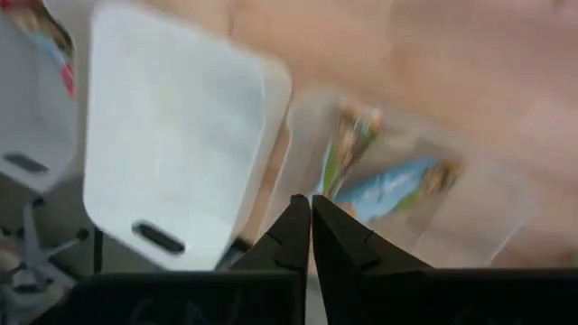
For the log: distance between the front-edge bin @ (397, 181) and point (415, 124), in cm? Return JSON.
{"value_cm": 4.9}

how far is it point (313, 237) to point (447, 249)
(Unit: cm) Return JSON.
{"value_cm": 21.3}

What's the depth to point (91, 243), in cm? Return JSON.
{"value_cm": 182.8}

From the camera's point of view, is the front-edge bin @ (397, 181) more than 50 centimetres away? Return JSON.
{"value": false}

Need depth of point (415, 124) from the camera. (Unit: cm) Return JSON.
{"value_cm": 23.1}

